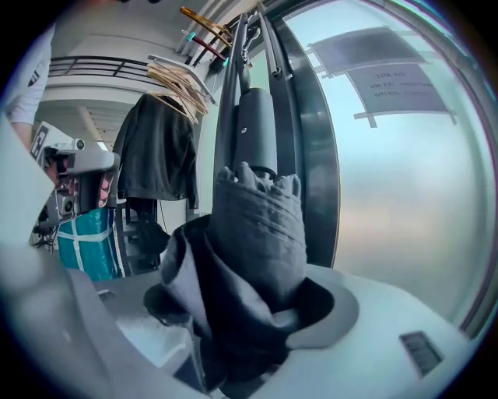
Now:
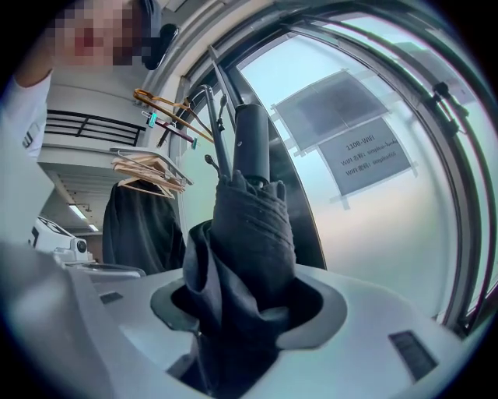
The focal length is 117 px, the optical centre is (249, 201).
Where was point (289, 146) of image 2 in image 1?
[318, 71]
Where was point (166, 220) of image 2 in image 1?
[183, 139]
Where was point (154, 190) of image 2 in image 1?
[179, 109]
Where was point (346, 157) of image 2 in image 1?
[375, 82]
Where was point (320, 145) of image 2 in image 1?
[349, 71]
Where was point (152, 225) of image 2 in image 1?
[169, 138]
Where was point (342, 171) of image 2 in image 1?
[370, 93]
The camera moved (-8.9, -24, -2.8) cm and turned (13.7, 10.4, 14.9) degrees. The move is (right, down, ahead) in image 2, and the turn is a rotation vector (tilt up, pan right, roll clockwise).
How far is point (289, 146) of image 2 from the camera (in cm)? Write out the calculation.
In image 1: (318, 71)
Lens distortion: too large to triangulate
Estimated depth: about 44.8 cm
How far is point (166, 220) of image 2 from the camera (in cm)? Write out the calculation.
In image 1: (183, 139)
Lens distortion: too large to triangulate
Estimated depth: about 64.7 cm
